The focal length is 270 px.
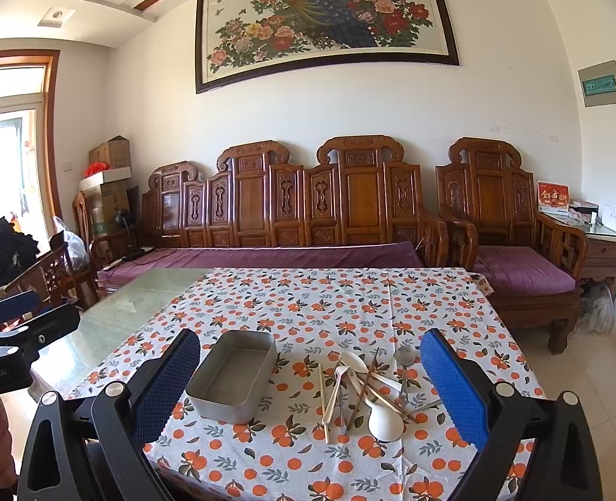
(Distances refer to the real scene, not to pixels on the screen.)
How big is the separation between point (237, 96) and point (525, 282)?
1993 millimetres

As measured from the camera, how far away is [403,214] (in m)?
1.50

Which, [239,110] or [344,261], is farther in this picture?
[239,110]

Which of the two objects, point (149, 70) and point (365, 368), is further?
point (149, 70)

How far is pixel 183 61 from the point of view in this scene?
5.236 ft

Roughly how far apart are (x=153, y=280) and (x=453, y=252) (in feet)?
4.42

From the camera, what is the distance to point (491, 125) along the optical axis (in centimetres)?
128.8

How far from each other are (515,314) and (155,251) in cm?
229.4

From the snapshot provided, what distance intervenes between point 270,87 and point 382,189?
1.00m

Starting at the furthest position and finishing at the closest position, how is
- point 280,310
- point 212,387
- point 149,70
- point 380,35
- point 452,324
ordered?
point 149,70
point 380,35
point 280,310
point 452,324
point 212,387

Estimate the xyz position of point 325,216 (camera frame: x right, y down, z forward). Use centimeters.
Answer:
(10.5, -20.4, 161.1)

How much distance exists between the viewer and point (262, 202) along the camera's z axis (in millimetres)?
1703

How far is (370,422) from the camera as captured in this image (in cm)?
35.1

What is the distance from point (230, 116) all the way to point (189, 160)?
1.542ft

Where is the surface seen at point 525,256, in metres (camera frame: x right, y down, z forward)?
(1.165, 0.026, 1.107)

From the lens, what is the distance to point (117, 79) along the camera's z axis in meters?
1.75

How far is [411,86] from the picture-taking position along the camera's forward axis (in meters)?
1.35

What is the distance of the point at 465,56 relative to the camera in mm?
1178

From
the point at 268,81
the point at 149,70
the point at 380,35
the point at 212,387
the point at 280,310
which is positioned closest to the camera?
the point at 212,387

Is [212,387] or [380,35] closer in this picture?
[212,387]

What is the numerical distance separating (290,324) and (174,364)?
23.54 inches

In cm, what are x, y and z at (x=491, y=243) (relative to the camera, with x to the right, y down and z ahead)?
(111.0, -4.8, 136.7)

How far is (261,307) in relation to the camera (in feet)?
2.50
